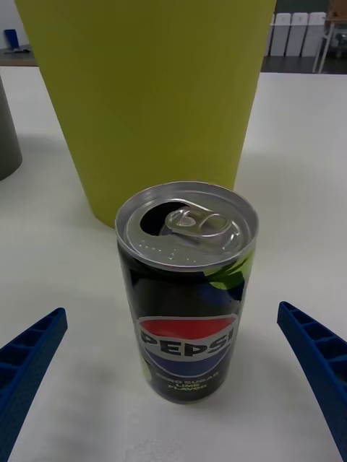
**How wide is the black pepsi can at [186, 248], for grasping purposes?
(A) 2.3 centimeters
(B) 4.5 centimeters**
B

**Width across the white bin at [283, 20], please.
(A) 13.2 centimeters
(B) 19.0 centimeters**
B

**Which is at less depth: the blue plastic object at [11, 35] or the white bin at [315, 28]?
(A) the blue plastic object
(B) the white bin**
A

